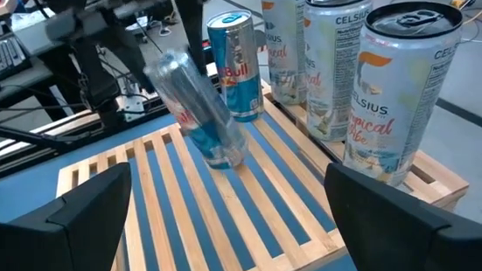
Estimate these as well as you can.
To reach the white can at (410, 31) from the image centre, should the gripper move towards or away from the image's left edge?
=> away from
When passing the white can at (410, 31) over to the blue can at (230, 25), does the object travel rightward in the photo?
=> no
